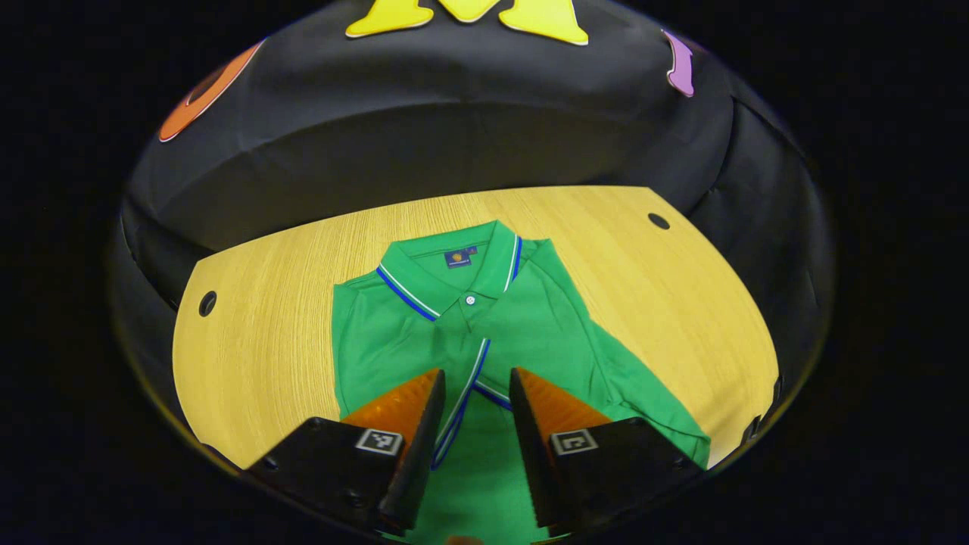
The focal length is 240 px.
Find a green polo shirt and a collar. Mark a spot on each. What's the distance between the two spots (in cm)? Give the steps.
Green polo shirt: pixel (465, 307), depth ≈ 23.2 cm
Collar: pixel (428, 294), depth ≈ 23.9 cm
Difference in the image plane ≈ 4.1 cm
Depth difference = 23.9 − 23.2 = 0.7 cm
Distance = √(difference in the image plane² + depth difference²) = √(4.1² + 0.7²) = 4.2 cm
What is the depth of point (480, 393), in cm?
17.6
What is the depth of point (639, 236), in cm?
33.1
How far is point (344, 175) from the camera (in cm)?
27.3
